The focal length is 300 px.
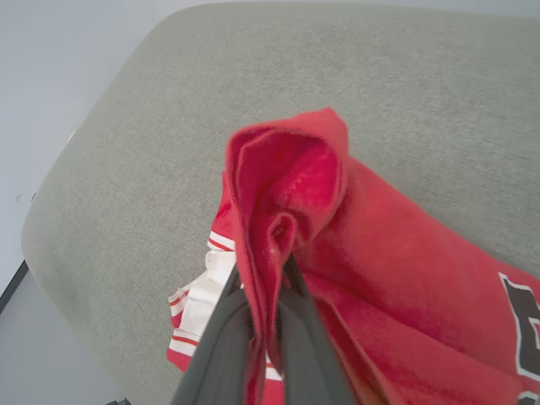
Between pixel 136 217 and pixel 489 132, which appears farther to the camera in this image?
pixel 136 217

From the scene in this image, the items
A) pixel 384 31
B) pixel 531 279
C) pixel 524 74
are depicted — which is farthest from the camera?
pixel 384 31

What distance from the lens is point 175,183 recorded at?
1.066 ft

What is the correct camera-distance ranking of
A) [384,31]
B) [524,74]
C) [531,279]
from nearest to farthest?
1. [531,279]
2. [524,74]
3. [384,31]

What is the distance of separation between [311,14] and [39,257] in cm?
49.2

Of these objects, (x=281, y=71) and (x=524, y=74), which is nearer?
(x=524, y=74)

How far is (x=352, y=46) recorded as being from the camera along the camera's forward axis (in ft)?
1.02

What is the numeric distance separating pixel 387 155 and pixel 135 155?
0.30 metres

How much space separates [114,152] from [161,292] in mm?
219

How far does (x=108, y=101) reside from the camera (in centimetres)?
47.7

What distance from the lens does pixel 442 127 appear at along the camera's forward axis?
0.23m

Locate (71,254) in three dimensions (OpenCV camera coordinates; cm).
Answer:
(-25.3, 6.7, 37.6)

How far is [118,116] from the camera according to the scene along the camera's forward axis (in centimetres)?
43.4

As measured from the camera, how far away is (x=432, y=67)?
26.5cm

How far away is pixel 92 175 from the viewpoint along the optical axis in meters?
0.40

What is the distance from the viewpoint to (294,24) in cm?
36.8

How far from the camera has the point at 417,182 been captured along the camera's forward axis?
8.84 inches

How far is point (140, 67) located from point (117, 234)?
293 millimetres

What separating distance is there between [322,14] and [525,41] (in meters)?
0.21

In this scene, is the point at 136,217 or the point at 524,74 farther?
the point at 136,217

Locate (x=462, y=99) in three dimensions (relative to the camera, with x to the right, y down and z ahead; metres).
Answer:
(0.156, -0.083, 0.240)

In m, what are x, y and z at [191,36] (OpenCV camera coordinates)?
(-0.122, -0.259, 0.456)

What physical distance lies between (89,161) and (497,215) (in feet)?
1.54
